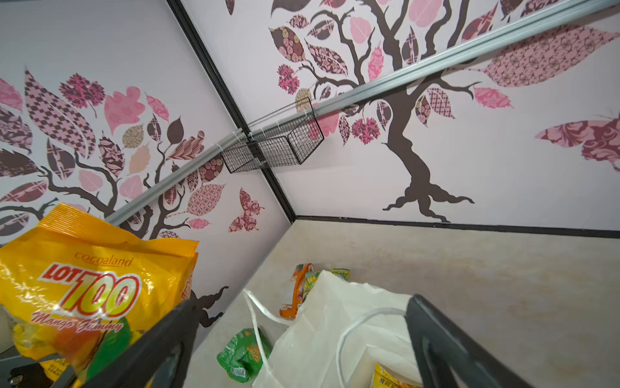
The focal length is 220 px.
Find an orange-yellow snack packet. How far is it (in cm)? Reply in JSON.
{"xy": [91, 285], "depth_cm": 17.0}
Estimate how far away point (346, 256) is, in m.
0.703
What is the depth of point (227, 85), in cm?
84.4
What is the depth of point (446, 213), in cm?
64.6
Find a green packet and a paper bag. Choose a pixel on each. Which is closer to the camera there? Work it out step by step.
Green packet: at (240, 360), depth ~ 51.7 cm
Paper bag: at (371, 348), depth ~ 39.4 cm
Comparison: 39.4 < 51.7
Answer: paper bag
